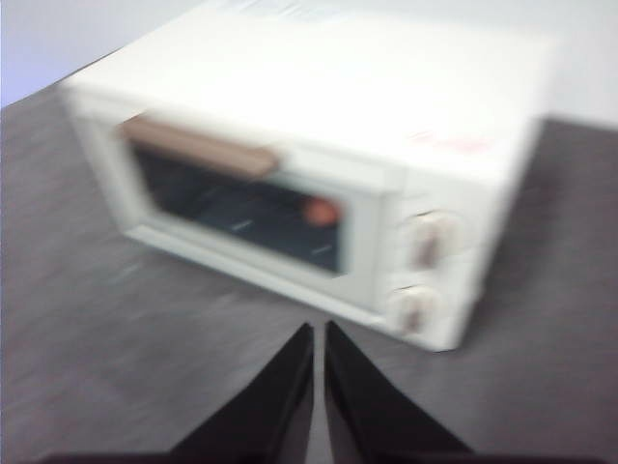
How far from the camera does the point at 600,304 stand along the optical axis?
0.42 metres

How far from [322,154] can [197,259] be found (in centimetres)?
23.5

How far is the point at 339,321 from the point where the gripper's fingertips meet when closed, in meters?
0.31

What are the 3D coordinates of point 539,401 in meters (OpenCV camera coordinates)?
(0.181, 0.139, 0.356)

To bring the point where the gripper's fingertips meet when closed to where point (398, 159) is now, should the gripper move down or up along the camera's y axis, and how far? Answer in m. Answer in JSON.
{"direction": "up", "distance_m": 0.073}

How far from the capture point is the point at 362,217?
0.31m

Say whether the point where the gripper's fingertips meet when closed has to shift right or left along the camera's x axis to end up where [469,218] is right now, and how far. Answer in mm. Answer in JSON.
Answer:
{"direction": "right", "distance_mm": 92}

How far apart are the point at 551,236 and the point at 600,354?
145mm

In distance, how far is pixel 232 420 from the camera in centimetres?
7.5

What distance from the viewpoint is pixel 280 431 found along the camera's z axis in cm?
7.3

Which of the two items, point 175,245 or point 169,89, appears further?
point 175,245

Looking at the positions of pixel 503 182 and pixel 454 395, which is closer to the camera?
pixel 503 182

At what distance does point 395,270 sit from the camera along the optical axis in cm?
32.6

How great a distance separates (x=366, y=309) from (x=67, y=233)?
1.265 feet

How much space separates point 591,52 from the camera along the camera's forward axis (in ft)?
1.90

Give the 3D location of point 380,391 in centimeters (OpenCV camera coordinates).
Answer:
(1.2, 3.1, 8.3)

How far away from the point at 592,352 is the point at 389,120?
281mm

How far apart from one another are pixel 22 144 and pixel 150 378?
509 millimetres

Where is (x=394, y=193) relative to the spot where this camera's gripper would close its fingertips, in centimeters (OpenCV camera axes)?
(4.9, -5.3, 15.7)

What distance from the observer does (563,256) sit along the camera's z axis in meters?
0.47

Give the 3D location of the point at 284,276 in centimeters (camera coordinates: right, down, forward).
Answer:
(-3.1, 4.4, 41.4)

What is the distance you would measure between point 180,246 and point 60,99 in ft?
1.71

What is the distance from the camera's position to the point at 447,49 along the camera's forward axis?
1.198 ft

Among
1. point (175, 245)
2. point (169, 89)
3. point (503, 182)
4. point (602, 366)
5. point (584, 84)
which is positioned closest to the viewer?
point (503, 182)

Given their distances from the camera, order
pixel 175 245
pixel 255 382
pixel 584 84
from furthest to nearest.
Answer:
1. pixel 584 84
2. pixel 175 245
3. pixel 255 382

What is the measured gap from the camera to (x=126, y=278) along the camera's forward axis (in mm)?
477

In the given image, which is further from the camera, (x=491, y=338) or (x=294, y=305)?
(x=294, y=305)
